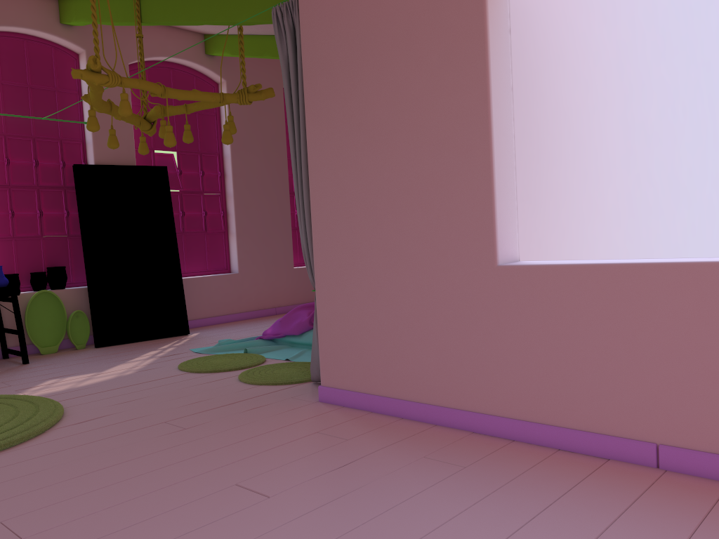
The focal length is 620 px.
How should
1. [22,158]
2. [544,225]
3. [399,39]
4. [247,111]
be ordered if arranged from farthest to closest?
[247,111] > [22,158] > [544,225] > [399,39]

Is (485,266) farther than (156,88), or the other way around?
(156,88)

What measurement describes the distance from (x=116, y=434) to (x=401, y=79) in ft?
8.92

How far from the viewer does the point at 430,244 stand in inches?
141

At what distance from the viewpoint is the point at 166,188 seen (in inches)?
319

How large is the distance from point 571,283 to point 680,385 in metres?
0.65

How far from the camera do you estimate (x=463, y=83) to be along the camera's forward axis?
3.34m

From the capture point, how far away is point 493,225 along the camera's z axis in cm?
328

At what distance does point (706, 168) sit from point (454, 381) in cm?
469

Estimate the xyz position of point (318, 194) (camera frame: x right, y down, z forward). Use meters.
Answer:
(-0.27, -0.55, 4.16)

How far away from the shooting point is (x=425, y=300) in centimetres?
363

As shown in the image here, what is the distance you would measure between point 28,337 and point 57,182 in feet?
6.25

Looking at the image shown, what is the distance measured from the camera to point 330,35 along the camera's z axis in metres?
3.97

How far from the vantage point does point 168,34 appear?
8.41 m

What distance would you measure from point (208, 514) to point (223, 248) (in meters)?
7.04

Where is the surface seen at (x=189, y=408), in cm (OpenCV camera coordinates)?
(-117, 91, 429)

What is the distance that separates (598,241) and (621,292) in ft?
5.62

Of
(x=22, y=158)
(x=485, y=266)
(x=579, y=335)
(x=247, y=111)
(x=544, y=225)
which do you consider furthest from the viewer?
(x=247, y=111)

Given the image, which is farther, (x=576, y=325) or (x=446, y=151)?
(x=446, y=151)

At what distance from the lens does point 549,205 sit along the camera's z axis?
3.90 metres

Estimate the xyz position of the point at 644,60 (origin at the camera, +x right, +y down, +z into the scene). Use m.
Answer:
(2.37, -1.79, 5.17)

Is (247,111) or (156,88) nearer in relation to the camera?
(156,88)

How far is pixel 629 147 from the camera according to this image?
4.91 metres
